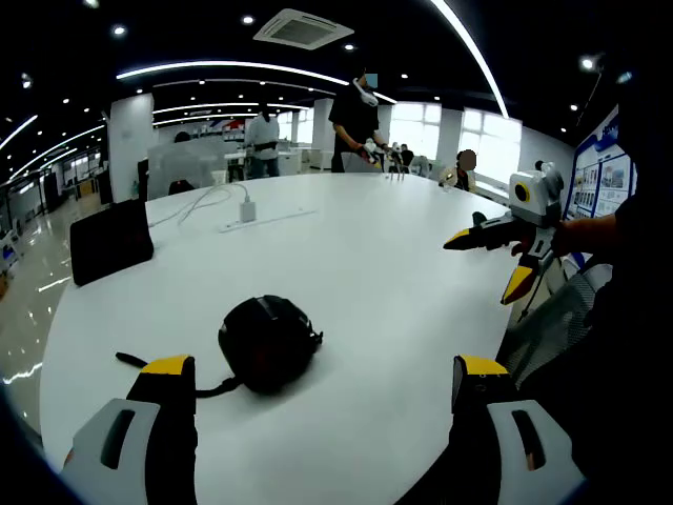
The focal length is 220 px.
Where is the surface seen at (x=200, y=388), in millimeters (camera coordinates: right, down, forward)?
(-139, 140, 176)

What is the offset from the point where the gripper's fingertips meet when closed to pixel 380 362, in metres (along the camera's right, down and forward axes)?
(0.054, 0.066, 0.122)

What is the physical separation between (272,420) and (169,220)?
67.5 centimetres

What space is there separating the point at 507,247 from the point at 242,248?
32.35 inches

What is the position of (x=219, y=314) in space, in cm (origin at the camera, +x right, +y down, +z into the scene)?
(-15.9, 8.0, 28.1)

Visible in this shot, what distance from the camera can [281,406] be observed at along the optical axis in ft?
0.596

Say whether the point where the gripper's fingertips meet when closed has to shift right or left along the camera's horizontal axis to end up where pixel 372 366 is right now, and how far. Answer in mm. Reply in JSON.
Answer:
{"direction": "right", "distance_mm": 44}

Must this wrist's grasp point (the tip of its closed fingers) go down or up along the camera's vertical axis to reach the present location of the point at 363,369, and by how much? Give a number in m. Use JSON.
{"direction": "down", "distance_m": 0.069}

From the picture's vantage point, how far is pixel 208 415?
156 millimetres

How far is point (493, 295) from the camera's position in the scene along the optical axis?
359mm

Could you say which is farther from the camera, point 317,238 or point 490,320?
point 317,238

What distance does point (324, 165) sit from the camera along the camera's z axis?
5.469m

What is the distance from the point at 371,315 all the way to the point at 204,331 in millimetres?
234

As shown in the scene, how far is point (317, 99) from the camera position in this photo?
555.4cm

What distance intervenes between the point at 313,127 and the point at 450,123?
3905 millimetres

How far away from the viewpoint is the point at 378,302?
13.08 inches

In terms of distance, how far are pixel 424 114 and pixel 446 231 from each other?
19.813 ft

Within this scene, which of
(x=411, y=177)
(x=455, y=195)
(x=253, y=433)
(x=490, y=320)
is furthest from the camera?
(x=411, y=177)

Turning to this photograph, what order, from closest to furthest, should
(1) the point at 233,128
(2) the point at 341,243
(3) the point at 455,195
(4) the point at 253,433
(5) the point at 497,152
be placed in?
(4) the point at 253,433 → (2) the point at 341,243 → (3) the point at 455,195 → (5) the point at 497,152 → (1) the point at 233,128

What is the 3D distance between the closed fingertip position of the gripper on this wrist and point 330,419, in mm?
115

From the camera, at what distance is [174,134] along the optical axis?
4.322m

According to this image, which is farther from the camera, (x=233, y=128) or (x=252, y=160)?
(x=233, y=128)

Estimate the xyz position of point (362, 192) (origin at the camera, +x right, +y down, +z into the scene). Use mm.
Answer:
(145, -306, 1008)

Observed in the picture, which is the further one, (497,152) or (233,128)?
(233,128)

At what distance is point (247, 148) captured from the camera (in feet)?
8.858

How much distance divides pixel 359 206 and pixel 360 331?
57.6cm

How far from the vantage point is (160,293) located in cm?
29.5
